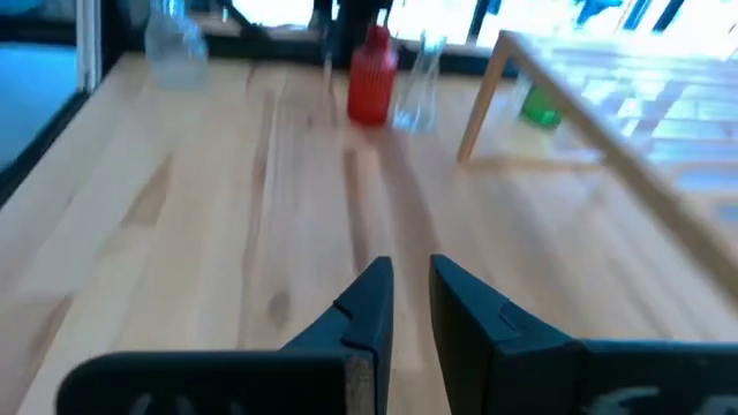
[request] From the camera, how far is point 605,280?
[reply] 376 millimetres
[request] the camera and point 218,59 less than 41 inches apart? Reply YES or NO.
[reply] YES
